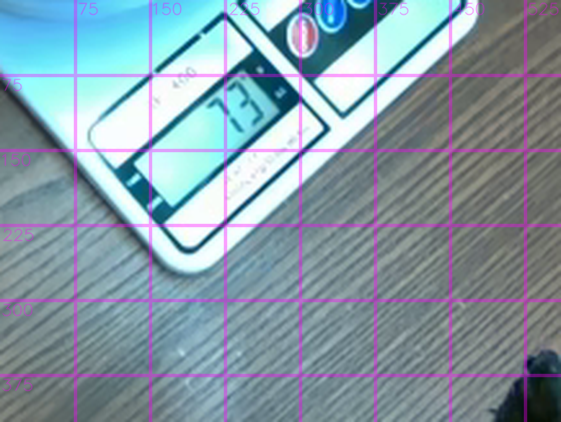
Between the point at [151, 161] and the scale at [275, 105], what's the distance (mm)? Approx. 48 millimetres
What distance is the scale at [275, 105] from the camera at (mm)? Approx. 294 millimetres
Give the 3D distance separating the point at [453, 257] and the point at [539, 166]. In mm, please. Approx. 48 millimetres
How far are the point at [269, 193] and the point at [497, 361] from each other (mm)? Approx. 96 millimetres
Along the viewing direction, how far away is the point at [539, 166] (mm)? Approx. 326 millimetres
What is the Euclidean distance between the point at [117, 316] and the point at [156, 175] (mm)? Approx. 51 millimetres
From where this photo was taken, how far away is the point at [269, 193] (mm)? Approx. 290 millimetres
